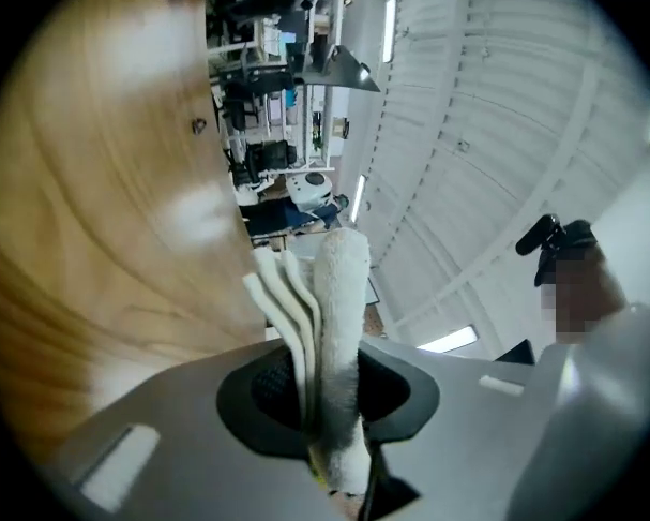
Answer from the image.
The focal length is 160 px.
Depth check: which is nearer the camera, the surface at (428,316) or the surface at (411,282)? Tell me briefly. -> The surface at (428,316), by the look of it.
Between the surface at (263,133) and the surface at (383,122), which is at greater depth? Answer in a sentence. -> The surface at (383,122) is further away.
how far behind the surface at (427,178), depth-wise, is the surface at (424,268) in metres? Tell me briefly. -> By about 0.42 meters.
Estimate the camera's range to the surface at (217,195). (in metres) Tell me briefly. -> Estimated at 0.31 meters.
